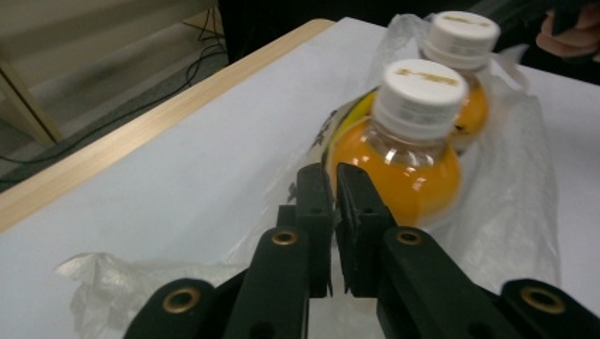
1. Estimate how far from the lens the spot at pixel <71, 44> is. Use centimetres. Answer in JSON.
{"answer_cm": 120.9}
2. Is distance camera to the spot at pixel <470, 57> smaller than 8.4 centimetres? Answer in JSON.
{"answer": false}
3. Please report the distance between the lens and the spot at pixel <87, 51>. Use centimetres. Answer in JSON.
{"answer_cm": 126.9}
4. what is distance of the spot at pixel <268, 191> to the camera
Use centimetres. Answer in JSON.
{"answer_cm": 28.7}
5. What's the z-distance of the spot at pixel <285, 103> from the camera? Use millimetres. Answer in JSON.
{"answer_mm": 376}
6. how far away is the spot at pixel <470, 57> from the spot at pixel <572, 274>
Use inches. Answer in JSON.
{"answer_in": 8.3}
